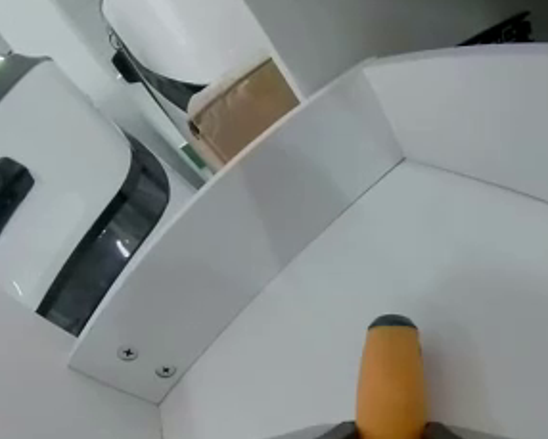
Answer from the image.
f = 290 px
Range to the screwdriver located at (x=386, y=420) (centimetres)? -> 7.7 cm
Is the spot at (x=524, y=200) or is the spot at (x=186, y=357) the farther one from the camera? -> the spot at (x=186, y=357)
Quick one: the spot at (x=244, y=305) nearer the lens than the spot at (x=290, y=392)? (Y/N) -> N
For the spot at (x=267, y=138) and the spot at (x=173, y=108), which is farther from the camera? -> the spot at (x=173, y=108)
Does the spot at (x=259, y=271) fall at a range of less than 10 cm from the camera? (Y/N) -> N
